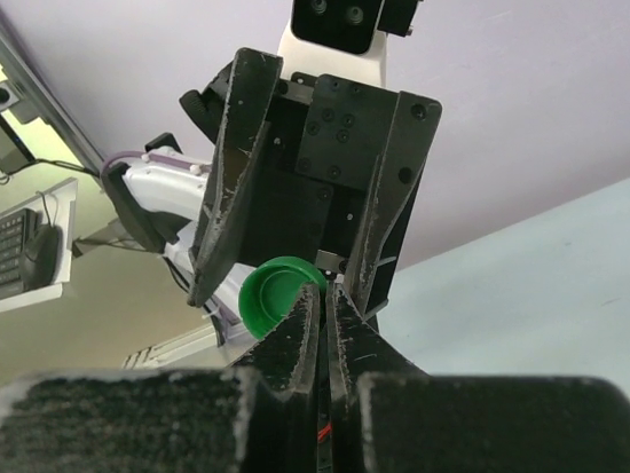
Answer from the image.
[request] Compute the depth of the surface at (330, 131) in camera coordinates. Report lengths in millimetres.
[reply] The depth is 222 millimetres.
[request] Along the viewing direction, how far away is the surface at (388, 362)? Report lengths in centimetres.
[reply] I'd say 8.1 centimetres.
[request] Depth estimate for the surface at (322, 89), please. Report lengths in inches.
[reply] Looks like 8.7 inches.
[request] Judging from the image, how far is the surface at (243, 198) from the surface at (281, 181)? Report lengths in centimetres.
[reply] They're about 4.6 centimetres apart.
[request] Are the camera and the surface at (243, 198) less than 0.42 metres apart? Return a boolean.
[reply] True
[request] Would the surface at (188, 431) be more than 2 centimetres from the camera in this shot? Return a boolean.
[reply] True
